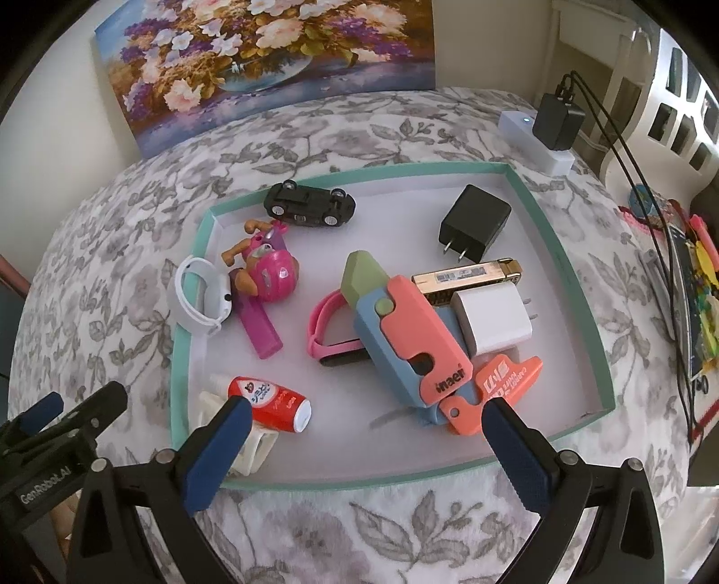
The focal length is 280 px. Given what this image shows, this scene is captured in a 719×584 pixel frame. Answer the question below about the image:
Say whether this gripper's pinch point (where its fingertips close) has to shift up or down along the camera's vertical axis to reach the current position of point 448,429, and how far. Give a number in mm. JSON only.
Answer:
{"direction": "down", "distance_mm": 33}

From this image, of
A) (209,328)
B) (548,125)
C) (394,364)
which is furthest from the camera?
(548,125)

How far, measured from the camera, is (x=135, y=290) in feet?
0.752

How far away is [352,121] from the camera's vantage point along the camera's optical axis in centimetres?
30.3

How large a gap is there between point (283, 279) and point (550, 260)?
0.204 m

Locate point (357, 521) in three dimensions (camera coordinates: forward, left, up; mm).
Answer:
(137, 4, -127)

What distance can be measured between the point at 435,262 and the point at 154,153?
0.592 meters

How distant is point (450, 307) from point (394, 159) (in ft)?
0.615

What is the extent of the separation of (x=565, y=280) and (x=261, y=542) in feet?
0.954

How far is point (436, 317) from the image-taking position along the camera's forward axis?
0.142 metres

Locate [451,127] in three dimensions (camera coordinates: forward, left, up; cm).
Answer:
(28.5, -11.3, 24.7)

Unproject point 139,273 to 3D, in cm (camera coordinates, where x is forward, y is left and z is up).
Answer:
(23.9, 26.1, 5.0)

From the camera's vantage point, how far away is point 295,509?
14.2 cm

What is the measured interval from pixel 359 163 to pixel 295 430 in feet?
0.848

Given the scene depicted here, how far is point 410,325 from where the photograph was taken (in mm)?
141

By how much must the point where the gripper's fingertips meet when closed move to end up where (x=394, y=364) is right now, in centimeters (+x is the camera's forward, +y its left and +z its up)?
(0.7, -1.4, 1.3)

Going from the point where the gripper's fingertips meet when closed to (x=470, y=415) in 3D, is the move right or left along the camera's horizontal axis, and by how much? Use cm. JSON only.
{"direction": "right", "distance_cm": 5.8}

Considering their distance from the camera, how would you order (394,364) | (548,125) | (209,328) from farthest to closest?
(548,125) > (209,328) > (394,364)

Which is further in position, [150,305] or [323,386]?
[150,305]

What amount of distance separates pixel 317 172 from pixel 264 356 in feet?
0.654

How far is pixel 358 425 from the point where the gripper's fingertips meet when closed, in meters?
0.045

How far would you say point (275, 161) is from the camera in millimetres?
282

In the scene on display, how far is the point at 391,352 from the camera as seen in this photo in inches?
5.47

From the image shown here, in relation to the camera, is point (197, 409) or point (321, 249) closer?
point (197, 409)

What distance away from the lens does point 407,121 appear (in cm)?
29.5

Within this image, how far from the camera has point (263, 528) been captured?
0.447ft
